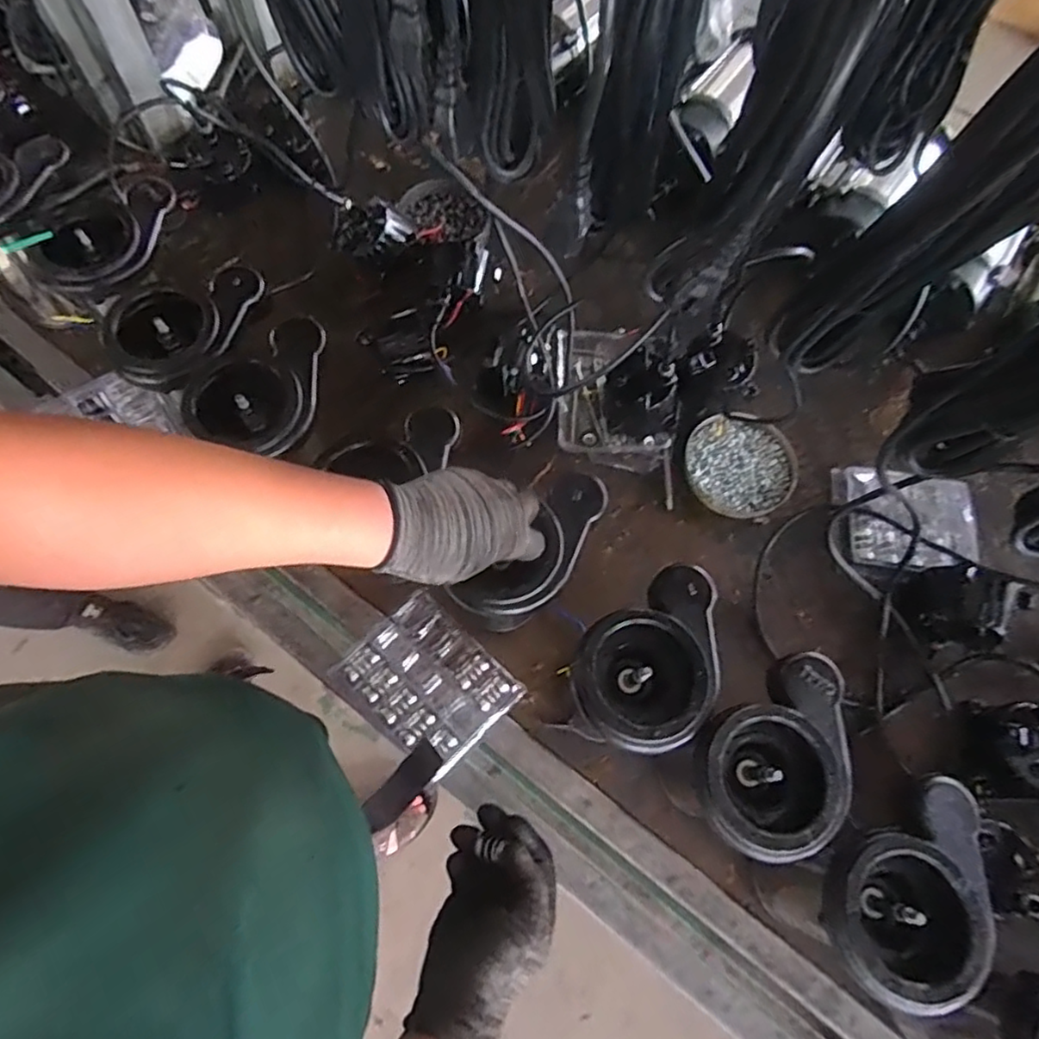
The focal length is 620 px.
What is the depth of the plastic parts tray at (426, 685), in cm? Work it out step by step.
Edge pixels: (367, 633), (479, 741)
Physical span ≈ 17.0 cm
Span in pixels = √((479 - 367)² + (741 - 633)²) = 156 px
Distance = focal length · physical span / span in pixels = 620 · 17.0 / 156 = 67.6 cm
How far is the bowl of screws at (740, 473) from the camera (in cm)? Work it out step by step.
Edge pixels: (683, 467), (798, 468)
Physical span ≈ 15.0 cm
Span in pixels = √((798 - 683)² + (468 - 467)²) = 115 px
Distance = focal length · physical span / span in pixels = 620 · 15.0 / 115 = 80.9 cm
